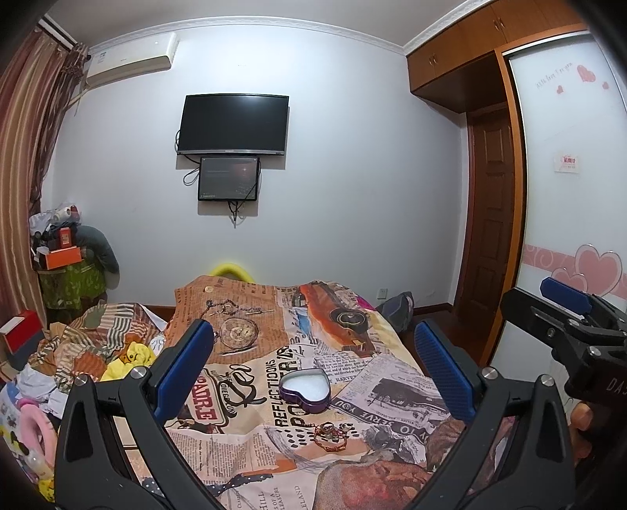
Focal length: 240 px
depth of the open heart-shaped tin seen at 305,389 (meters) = 0.41
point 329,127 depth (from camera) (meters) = 1.58
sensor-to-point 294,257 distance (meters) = 1.71
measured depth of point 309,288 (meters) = 1.06
